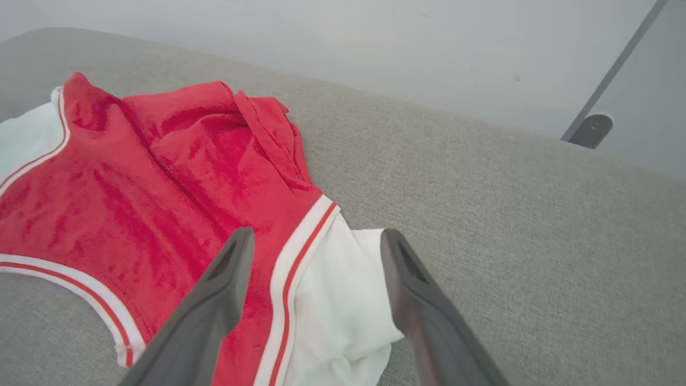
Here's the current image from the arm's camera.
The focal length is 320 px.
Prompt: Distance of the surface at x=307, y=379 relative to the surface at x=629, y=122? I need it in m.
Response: 0.63 meters

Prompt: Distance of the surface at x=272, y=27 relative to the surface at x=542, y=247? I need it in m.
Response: 0.52 meters

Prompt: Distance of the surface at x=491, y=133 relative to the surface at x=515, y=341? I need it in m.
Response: 0.21 meters

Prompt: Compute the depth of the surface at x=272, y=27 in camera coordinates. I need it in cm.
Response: 55 centimeters

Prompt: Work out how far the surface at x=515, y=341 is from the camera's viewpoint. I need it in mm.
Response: 224 millimeters

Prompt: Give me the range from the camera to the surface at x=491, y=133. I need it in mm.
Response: 350 millimeters

